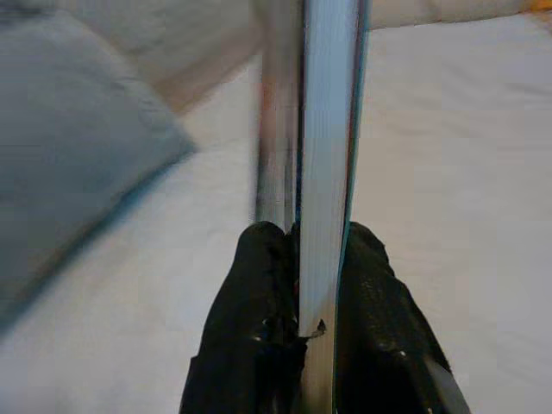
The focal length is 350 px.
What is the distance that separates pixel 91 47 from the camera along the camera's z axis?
430 millimetres

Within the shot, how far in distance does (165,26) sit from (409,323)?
29.30 inches

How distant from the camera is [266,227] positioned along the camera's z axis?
0.279 ft

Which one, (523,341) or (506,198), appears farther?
(506,198)

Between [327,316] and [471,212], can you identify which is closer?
[327,316]

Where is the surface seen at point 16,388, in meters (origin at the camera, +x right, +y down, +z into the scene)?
(-0.214, 0.152, 0.289)

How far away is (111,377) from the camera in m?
0.280

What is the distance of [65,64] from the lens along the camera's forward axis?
38.7 cm

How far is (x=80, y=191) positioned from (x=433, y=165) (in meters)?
0.417

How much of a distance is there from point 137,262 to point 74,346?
9.4cm

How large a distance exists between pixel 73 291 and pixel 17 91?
20.2 cm

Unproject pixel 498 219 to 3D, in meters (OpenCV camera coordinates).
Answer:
(0.228, 0.017, 0.359)

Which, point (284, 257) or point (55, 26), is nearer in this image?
point (284, 257)

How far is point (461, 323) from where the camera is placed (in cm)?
27.6

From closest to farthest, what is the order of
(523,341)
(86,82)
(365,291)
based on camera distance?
(365,291), (523,341), (86,82)

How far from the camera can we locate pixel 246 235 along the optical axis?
0.085 meters

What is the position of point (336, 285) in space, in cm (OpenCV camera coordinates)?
(1.2, 1.6, 6.8)

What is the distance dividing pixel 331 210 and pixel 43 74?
41.4 cm

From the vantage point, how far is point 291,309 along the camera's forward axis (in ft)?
0.214

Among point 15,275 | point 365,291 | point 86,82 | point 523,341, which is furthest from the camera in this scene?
point 86,82

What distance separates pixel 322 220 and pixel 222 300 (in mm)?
24

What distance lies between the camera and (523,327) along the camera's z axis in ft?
0.881

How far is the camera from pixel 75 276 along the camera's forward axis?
362 mm
